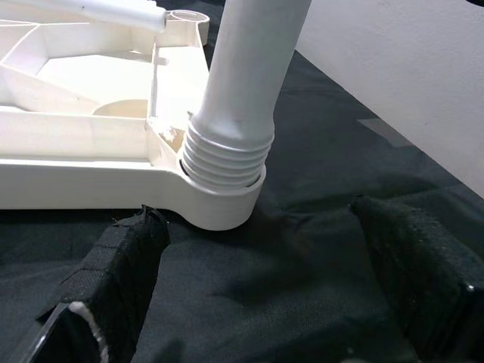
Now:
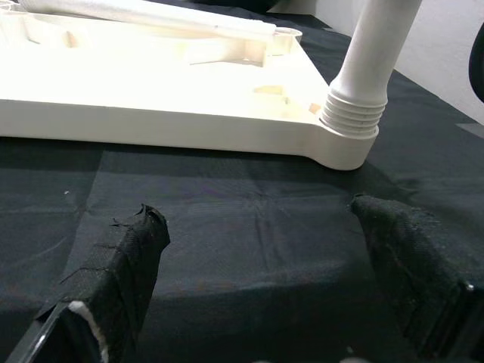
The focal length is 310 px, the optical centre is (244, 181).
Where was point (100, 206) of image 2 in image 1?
out of view
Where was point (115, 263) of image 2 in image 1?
on the gripper
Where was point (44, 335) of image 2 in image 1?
on the gripper
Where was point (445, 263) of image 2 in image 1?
on the gripper
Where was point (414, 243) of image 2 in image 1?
on the gripper
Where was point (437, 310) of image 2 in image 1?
on the gripper
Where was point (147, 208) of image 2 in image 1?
on the gripper
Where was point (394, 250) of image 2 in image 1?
on the gripper
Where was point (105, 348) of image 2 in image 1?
on the gripper
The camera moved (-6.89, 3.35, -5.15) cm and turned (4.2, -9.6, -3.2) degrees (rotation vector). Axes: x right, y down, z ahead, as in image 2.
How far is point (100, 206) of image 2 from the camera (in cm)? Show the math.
Same point in image 1: out of view, so can't triangulate
Depth by eye ≈ 18.2 cm
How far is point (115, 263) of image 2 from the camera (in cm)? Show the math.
Same point in image 1: it moves with the camera, so can't triangulate
Depth by eye ≈ 6.9 cm
